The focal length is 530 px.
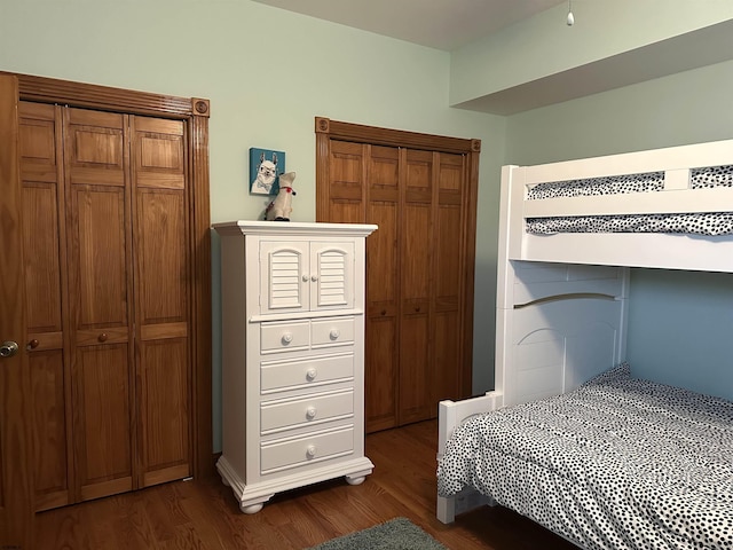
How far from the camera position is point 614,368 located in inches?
120

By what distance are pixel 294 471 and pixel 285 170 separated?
160 cm

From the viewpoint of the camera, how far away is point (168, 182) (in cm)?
270

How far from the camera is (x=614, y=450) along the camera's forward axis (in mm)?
2008

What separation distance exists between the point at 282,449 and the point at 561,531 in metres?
1.29

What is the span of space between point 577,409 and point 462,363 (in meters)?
1.38

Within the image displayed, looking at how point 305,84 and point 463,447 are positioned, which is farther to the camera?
point 305,84

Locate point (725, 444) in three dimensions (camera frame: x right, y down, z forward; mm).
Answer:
(1425, 670, 2115)

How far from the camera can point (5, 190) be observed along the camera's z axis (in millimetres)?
1965

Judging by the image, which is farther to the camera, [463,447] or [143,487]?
[143,487]

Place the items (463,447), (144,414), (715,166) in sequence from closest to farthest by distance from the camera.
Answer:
(715,166), (463,447), (144,414)

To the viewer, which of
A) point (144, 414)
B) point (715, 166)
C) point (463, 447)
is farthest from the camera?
point (144, 414)

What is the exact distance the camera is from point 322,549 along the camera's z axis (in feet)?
7.27

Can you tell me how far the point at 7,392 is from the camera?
6.58 ft

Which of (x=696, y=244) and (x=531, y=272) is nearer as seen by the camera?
(x=696, y=244)

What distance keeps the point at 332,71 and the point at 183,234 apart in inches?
50.2

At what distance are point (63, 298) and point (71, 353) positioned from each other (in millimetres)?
265

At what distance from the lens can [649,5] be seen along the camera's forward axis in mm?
2410

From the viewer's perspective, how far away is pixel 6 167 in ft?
6.43

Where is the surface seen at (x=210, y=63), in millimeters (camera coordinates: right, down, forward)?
(-800, -1082, 2729)

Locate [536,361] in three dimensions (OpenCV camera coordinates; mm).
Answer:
(863, 439, 2705)

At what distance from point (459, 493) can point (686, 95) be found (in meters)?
2.37

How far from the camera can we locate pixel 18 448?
2.05 meters
